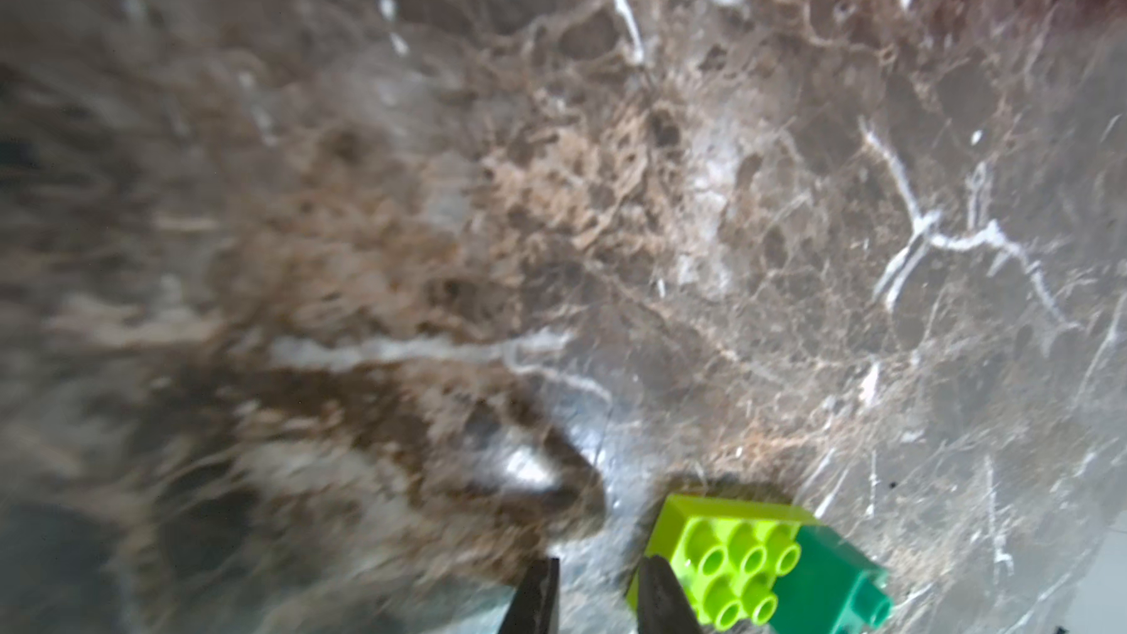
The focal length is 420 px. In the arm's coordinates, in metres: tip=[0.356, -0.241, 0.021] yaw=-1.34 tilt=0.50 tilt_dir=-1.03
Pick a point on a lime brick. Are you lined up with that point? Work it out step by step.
Lime brick: pixel (726, 544)
Spot straight below the gripper: (580, 550)
Error right in the picture ≈ 0.038 m
Error up in the picture ≈ -0.007 m
Picture right, in the arm's axes = (cos(yaw), sin(yaw)) = (cos(-1.34), sin(-1.34)) = (0.229, -0.973)
Picture up, in the arm's axes = (-sin(yaw), cos(yaw)) = (0.973, 0.229)
Move = error right × picture right + error up × picture up = 0.038 × (0.229, -0.973) + (-0.007) × (0.973, 0.229) = (0.002, -0.039) m
Goal = tip + move = (0.356, -0.241) + (0.002, -0.039) = (0.358, -0.280) m
Distance to move = √(0.002² + (-0.039)²) = 0.039 m
Lined up (within 0.02 m)? 0.039 ≥ 0.02, so no
